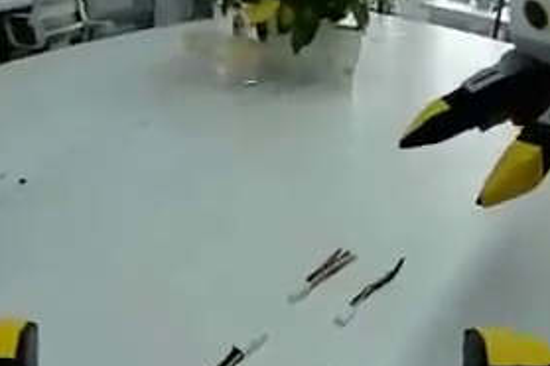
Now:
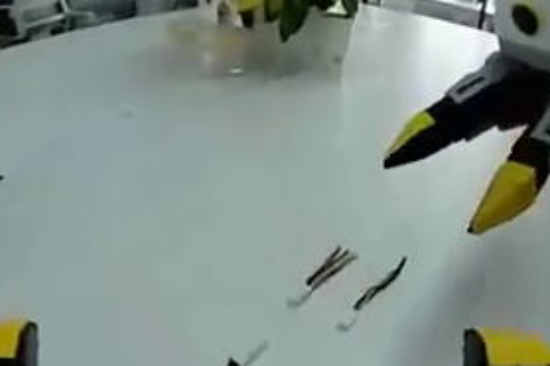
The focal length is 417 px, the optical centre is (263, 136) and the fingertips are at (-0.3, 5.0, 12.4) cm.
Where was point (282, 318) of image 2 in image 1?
[282, 312]
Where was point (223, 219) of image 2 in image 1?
[231, 222]
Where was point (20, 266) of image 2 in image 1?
[36, 263]
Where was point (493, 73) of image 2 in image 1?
[508, 68]
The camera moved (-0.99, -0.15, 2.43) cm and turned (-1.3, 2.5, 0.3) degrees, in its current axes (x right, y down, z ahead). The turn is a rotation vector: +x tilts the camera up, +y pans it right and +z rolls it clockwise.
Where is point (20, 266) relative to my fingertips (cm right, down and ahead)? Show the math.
Same point in image 1: (36, 263)
Lens distortion: too large to triangulate
Depth ~ 27.3 cm
Right of the camera ~ -18.9 cm
Down from the camera ~ 10.1 cm
From the fingertips = (right, down, depth) - fingertips = (-18.9, 10.1, 27.3) - (-0.3, 5.0, 12.4) = (-18.6, 5.1, 14.9) cm
Would closing now pinch that exact spot? no
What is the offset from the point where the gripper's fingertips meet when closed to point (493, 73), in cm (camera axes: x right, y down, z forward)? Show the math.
Same point in image 1: (508, 68)
Lens distortion: too large to triangulate
Depth ~ 27.0 cm
Right of the camera ~ 16.9 cm
Down from the camera ~ -4.6 cm
From the fingertips = (right, down, depth) - fingertips = (16.9, -4.6, 27.0) - (-0.3, 5.0, 12.4) = (17.2, -9.6, 14.6) cm
Would closing now pinch that exact spot? no
